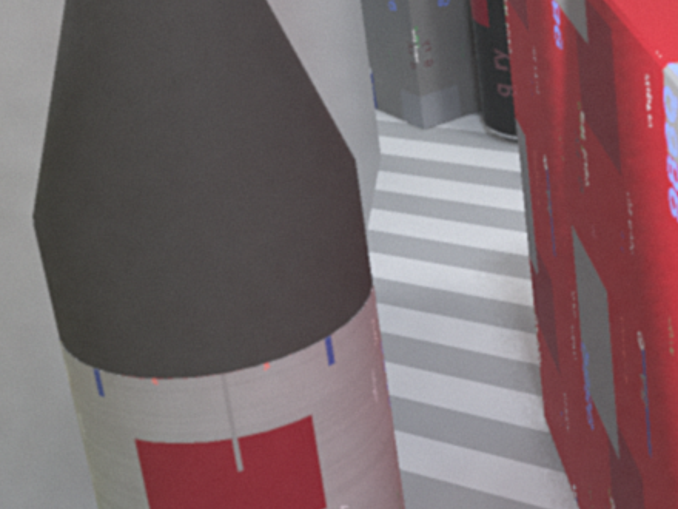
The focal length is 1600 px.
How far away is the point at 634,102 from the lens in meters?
0.274

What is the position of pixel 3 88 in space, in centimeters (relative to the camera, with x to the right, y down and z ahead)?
(-7.4, -3.7, 35.5)

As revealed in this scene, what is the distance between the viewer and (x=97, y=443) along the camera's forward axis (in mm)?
294

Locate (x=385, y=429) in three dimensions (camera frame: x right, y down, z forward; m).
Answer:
(0.009, 0.033, 0.305)

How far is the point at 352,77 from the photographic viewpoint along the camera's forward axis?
60.0cm

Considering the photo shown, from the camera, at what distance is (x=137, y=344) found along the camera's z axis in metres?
0.275

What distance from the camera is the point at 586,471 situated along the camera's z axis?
0.399 metres

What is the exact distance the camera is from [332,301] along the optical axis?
0.282 meters

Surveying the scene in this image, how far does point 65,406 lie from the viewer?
1.275 feet

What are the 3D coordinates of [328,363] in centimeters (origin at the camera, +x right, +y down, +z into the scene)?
(-0.2, 1.9, 28.4)

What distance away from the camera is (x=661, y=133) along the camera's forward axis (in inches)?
10.09

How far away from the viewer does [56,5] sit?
34.5 cm
